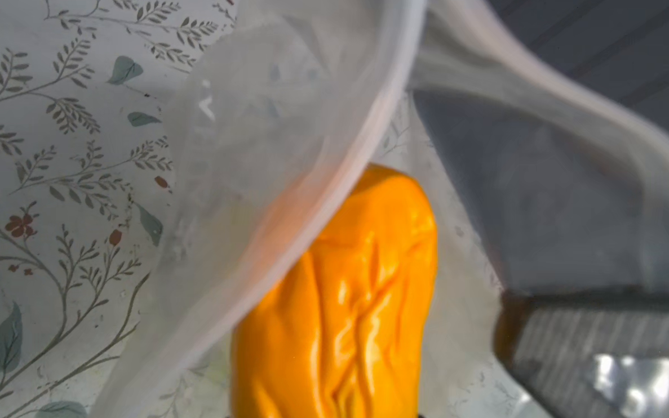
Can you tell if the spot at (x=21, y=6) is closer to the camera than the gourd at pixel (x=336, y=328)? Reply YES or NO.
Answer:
NO
